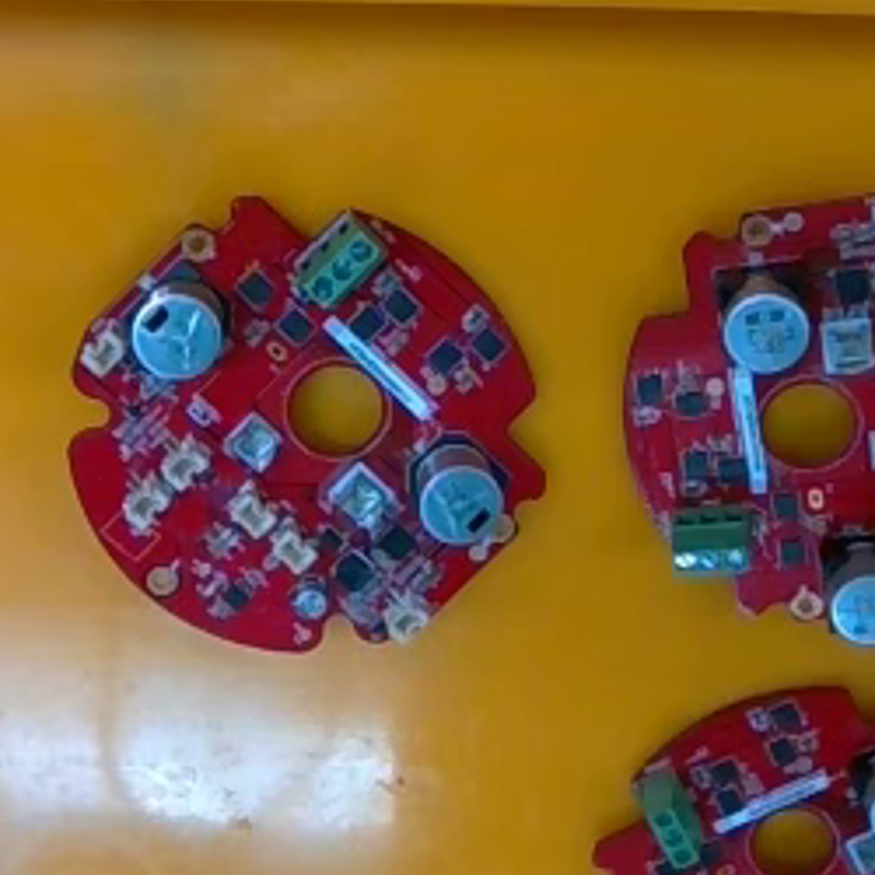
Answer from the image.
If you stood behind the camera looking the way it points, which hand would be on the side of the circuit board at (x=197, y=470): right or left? left
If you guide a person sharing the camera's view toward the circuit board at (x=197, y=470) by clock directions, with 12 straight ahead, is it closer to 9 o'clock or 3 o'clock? 9 o'clock
